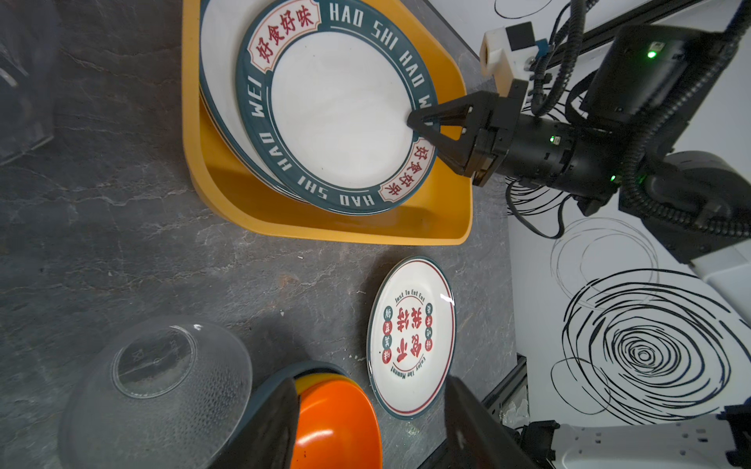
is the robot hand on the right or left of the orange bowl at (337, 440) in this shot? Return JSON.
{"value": "right"}
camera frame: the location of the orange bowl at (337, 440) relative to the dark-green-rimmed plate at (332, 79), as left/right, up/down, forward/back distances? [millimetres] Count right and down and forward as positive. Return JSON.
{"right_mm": 8, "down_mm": 314, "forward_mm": -23}
